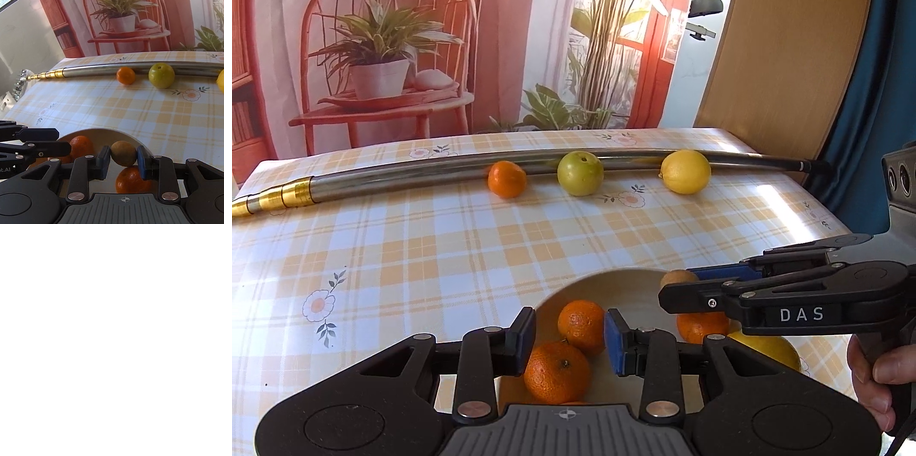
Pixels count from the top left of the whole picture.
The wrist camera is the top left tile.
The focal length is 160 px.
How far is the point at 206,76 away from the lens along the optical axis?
0.255 meters

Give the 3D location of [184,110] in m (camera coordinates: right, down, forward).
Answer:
(0.111, -0.003, 0.227)

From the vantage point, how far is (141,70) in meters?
0.321

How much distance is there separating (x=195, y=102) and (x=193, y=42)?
51.2 cm

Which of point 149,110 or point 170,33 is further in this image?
point 170,33

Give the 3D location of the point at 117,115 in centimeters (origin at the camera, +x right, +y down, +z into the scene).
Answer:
(0.9, 0.6, 26.9)

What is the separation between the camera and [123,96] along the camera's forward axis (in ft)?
0.984

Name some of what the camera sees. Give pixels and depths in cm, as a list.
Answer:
- pale wooden bowl [110,132]: 20.7 cm
- orange [131,181]: 13.8 cm
- brown kiwi [123,153]: 13.0 cm

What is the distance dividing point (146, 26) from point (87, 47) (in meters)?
0.397

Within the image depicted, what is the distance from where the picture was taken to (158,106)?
25.3cm

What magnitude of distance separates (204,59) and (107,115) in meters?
0.256

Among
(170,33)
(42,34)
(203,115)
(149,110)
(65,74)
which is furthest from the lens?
(42,34)

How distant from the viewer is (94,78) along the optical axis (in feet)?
1.298

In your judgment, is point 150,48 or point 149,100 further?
point 150,48

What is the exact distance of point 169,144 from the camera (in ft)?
0.638

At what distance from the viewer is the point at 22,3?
2.884 feet

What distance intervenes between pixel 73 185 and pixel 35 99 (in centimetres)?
42.6

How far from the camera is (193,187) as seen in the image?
63mm
